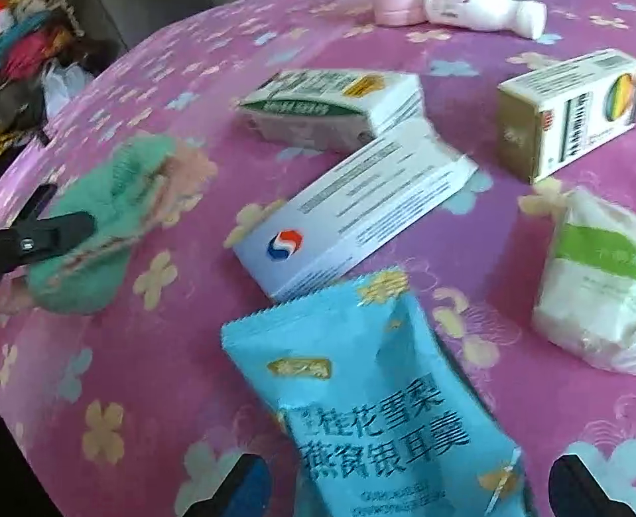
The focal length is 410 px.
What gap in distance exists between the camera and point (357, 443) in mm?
120

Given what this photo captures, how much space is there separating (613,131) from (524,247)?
11.3 centimetres

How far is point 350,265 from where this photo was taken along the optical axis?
0.18 m

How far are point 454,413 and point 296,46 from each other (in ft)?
1.46

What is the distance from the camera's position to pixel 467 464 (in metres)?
0.10

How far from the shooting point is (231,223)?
24.5cm

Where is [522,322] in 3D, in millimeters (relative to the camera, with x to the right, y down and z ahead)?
(79, 23, 144)

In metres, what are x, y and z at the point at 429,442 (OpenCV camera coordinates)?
(0.033, 0.055, 0.111)

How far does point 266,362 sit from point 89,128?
61.7 centimetres

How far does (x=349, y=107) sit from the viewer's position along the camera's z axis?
0.22 metres

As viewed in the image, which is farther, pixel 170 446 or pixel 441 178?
pixel 441 178

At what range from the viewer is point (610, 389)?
0.11 metres

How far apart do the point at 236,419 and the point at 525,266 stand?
140 millimetres

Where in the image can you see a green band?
[593,246]

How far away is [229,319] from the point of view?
19.7 cm

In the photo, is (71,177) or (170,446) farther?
(71,177)

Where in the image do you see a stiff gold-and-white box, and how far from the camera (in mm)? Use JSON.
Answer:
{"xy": [572, 115], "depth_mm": 166}

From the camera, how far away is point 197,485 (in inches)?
5.85

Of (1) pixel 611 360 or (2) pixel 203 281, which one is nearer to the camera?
(1) pixel 611 360
